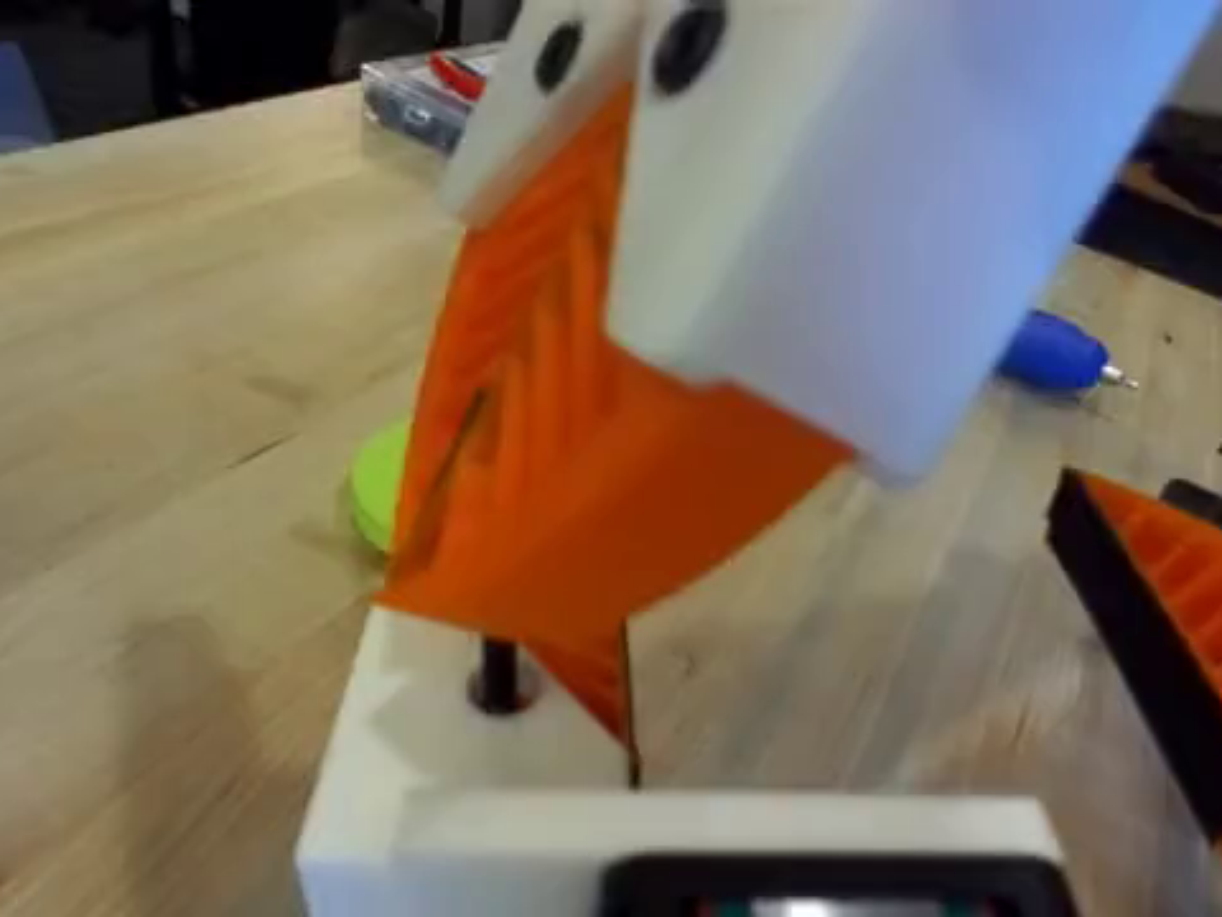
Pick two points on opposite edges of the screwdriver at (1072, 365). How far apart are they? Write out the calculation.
Real span: about 4.0 cm
Edges: (1063, 391), (1086, 332)
Span in the image = sqrt((1086 - 1063)^2 + (391 - 332)^2) = 63 px
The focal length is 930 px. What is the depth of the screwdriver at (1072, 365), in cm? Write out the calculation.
Depth = focal length * real span / span in the image = 930 * 4.0 / 63 = 59.0 cm
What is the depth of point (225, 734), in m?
0.304
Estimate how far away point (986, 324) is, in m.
0.092
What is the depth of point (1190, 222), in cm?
171.3
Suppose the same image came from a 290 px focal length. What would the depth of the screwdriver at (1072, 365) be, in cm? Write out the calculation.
Depth = focal length * real span / span in the image = 290 * 4.0 / 63 = 18.4 cm
